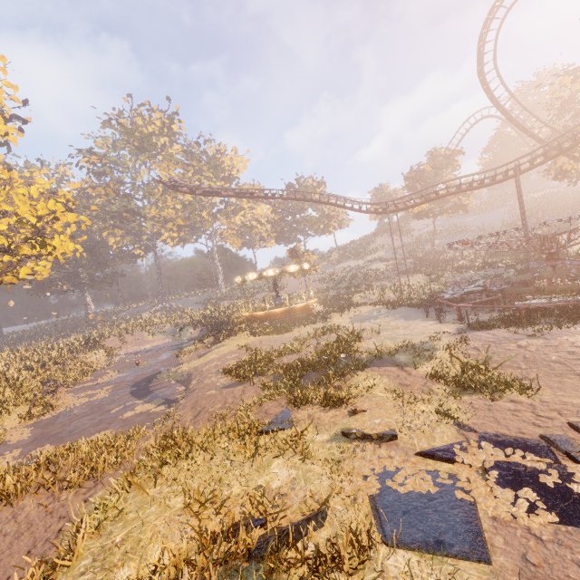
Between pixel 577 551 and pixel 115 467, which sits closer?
pixel 577 551

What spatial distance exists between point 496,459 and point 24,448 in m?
14.9

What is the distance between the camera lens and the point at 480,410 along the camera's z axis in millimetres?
7000

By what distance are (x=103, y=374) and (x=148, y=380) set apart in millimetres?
6862

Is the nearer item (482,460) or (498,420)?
(482,460)

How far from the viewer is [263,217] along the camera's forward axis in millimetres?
66125

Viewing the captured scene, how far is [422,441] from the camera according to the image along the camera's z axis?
243 inches

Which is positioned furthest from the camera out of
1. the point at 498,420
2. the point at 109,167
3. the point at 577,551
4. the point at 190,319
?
the point at 109,167

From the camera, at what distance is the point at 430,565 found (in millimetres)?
3639

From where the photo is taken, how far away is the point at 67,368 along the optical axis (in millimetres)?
24797

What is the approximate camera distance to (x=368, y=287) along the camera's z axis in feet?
120

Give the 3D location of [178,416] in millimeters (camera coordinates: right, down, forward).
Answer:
(-3855, 4390, 10070)

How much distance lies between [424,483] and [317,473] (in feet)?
6.21

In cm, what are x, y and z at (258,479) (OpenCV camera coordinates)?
(-60, 367, 561)

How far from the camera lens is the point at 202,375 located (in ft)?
46.8

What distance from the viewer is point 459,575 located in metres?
3.56

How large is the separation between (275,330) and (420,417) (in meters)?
16.5

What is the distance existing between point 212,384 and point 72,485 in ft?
19.2

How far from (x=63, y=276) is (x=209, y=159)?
33.8m

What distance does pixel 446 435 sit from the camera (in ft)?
20.4

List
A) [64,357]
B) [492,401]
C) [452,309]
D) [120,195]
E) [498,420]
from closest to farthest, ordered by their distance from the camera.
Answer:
1. [498,420]
2. [492,401]
3. [452,309]
4. [64,357]
5. [120,195]

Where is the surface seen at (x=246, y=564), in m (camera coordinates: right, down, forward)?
(-0.59, 3.73, 3.94)

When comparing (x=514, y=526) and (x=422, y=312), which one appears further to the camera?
(x=422, y=312)
